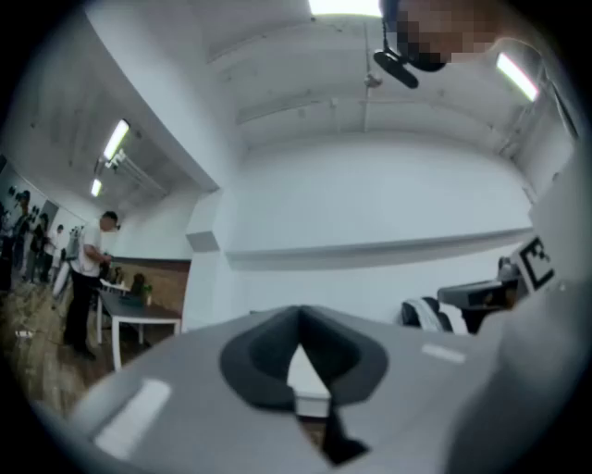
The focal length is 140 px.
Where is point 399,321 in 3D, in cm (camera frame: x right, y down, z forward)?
(75.2, 62.8, 79.8)

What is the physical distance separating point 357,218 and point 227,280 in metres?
1.264

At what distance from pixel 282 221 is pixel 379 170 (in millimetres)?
1076

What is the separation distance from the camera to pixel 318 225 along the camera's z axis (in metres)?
1.087

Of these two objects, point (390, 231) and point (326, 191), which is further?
point (326, 191)

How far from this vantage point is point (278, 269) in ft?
3.857

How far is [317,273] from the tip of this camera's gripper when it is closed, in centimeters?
102.5

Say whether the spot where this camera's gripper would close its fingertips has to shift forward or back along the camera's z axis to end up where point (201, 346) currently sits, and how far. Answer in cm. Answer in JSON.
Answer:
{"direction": "back", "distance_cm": 6.5}

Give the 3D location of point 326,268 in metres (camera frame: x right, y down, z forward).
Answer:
(0.232, 0.252, 1.095)

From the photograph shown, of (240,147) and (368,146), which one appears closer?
(368,146)

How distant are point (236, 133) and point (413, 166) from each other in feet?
7.157

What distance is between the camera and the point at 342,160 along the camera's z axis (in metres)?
1.340

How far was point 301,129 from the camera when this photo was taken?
63.12 inches

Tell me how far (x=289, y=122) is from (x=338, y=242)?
1.673m

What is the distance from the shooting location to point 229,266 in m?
1.258

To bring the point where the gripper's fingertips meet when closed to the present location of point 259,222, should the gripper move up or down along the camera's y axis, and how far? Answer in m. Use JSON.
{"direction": "up", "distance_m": 0.182}

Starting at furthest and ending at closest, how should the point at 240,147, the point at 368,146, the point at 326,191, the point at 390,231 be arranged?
1. the point at 240,147
2. the point at 368,146
3. the point at 326,191
4. the point at 390,231

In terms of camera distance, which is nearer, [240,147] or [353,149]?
[353,149]

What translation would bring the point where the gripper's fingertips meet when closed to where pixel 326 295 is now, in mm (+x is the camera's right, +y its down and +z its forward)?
(213, 400, 899)

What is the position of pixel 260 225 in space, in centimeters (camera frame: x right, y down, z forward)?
(-32.9, -10.2, 121.5)

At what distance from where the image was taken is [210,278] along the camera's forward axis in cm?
108.4

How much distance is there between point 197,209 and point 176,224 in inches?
32.35

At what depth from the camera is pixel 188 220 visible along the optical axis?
63.81 inches

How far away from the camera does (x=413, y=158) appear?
3.823ft

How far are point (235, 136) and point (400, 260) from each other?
7.579 ft

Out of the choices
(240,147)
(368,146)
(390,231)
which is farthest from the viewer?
(240,147)

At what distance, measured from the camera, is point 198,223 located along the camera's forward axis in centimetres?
118.9
